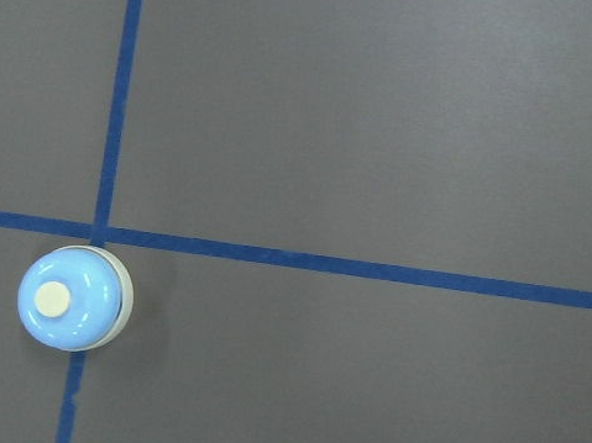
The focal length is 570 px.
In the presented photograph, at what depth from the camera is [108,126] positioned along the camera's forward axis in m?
0.349

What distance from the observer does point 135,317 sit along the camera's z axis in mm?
339

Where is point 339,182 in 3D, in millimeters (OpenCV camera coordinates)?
(25, -23, 333)

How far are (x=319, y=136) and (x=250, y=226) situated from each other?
67 mm

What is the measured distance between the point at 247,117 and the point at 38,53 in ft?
0.454

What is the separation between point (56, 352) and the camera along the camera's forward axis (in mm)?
347

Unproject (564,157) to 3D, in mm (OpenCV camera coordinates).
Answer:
(154, -37, 326)

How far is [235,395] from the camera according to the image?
328mm

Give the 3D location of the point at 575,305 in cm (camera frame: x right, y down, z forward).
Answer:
(15.8, 4.8, 32.2)

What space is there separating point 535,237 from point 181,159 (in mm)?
211

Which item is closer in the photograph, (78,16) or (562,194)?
(562,194)

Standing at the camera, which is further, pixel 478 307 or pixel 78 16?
pixel 78 16

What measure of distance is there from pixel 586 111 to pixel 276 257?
0.199 m

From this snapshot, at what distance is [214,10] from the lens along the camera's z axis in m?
0.348

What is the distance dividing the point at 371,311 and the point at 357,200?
6.4 centimetres

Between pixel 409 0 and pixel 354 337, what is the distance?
20.3cm

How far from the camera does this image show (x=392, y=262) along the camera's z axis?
0.331 meters

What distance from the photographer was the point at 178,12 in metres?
0.349

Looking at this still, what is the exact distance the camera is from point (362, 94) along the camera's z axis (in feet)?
1.106

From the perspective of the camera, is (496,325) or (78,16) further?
(78,16)

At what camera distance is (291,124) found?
33.8 centimetres
